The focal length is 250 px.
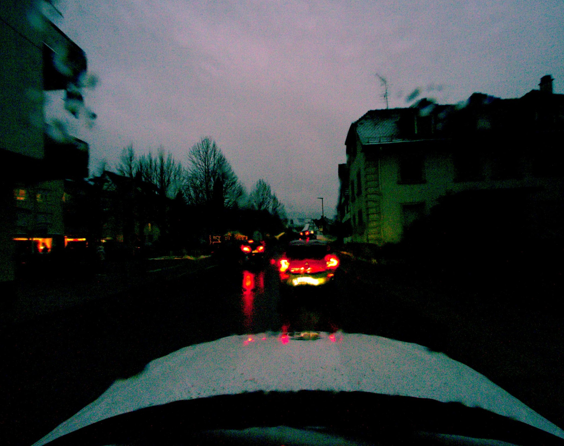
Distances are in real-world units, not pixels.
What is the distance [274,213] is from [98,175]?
121ft

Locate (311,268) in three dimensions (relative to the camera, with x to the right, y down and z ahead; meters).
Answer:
(0.76, 1.14, 6.35)

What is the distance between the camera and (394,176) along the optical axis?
46.6ft

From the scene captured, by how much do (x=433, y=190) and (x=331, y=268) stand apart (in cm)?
1080

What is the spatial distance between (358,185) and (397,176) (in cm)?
357

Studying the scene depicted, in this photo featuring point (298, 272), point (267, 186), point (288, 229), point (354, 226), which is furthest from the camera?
point (288, 229)

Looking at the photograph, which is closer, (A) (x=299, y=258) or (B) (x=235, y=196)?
(A) (x=299, y=258)

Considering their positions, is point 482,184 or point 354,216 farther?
point 354,216

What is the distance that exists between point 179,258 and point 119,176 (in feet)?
33.2

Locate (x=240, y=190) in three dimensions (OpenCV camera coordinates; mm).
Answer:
(-4296, -3266, 27048)

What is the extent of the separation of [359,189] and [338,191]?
12.1 meters

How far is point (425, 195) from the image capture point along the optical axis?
13871mm

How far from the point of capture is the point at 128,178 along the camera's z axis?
11024mm

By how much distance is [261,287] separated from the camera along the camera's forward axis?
25.7 ft

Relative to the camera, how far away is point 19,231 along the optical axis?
7407mm

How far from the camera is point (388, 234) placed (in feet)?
46.0

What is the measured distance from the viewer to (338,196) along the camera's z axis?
29843 millimetres

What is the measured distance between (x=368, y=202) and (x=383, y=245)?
10.4 ft

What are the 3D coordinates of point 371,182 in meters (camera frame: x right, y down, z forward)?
(5.14, -2.27, 14.38)

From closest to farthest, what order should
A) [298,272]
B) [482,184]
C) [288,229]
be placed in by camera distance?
[298,272] → [482,184] → [288,229]

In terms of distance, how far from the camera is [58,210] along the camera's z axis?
32393 mm

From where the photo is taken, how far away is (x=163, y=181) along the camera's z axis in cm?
1148

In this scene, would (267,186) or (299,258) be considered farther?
(267,186)
